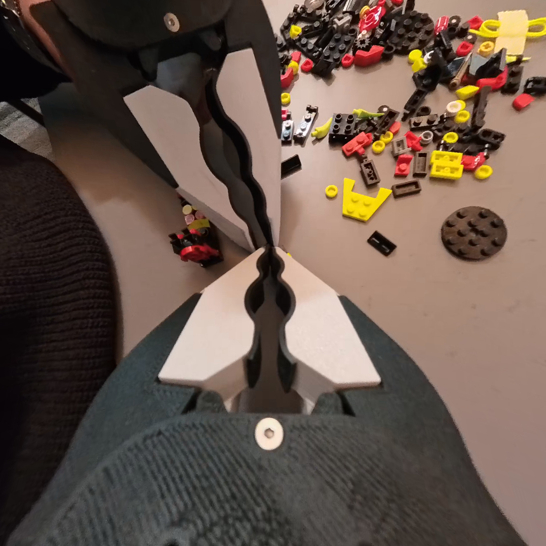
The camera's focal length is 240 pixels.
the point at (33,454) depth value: 13.5 cm
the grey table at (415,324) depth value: 14.0 cm
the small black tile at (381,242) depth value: 15.1 cm
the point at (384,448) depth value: 4.8 cm
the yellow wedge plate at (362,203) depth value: 15.4 cm
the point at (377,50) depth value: 16.6 cm
